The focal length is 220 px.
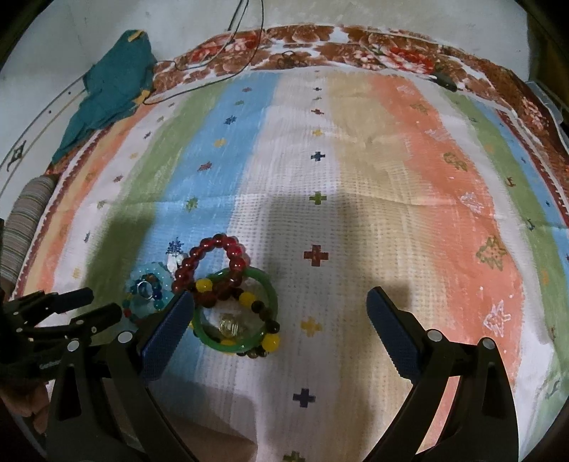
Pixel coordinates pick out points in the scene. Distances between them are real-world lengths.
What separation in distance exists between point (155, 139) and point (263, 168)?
25.4 centimetres

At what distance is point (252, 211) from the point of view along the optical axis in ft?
0.694

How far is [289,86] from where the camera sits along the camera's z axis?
363 millimetres

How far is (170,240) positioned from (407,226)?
238 mm

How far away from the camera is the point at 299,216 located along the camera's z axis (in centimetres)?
20.1

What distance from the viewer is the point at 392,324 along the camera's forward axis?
0.079 metres

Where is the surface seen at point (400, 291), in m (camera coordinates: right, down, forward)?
(0.093, 0.048, 0.154)

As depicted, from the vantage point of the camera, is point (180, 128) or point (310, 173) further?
point (180, 128)

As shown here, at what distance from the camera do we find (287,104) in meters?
0.320

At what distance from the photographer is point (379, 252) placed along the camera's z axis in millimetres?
172

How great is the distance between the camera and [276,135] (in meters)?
0.273

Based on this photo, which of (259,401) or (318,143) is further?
(318,143)

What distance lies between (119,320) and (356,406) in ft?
0.672

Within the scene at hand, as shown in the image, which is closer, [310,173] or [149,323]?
[149,323]

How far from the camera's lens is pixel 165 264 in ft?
0.652

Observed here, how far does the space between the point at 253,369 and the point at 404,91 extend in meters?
0.508

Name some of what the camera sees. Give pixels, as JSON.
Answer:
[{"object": "thin dark cable", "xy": [257, 47]}, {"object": "green bangle", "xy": [272, 294]}]

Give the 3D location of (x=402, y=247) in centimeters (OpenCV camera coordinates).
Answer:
(10.3, 1.4, 17.1)
